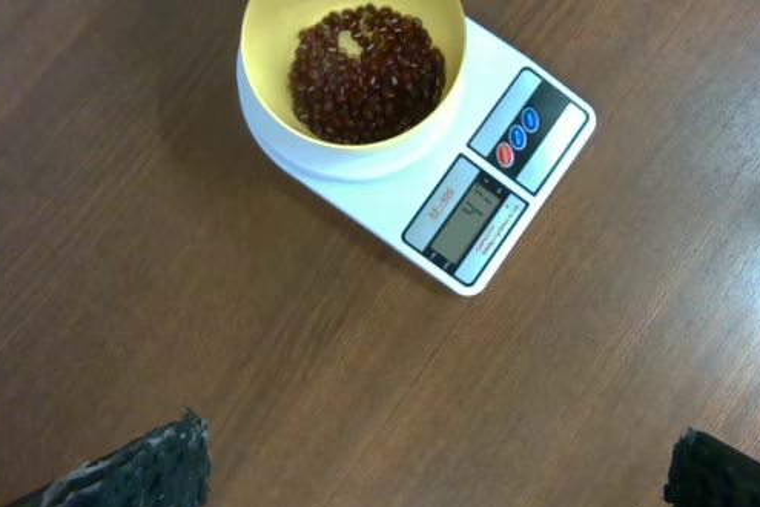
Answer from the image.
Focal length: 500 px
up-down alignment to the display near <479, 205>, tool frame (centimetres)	2.7 down
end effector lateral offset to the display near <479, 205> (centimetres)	2.1 right
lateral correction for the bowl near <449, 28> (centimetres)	0.1 right
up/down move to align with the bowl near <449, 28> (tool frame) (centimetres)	7.5 up
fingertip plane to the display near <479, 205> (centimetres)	23.7
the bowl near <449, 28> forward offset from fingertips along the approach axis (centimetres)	23.9
